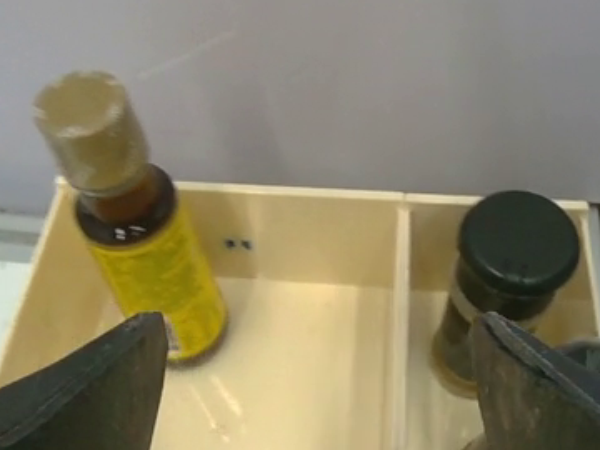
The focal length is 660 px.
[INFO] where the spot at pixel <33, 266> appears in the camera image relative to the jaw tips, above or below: above
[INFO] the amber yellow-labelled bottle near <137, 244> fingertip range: 4.0 inches
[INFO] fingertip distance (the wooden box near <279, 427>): 6.2 inches
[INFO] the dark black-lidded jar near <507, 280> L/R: right
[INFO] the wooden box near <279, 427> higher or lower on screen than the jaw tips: lower
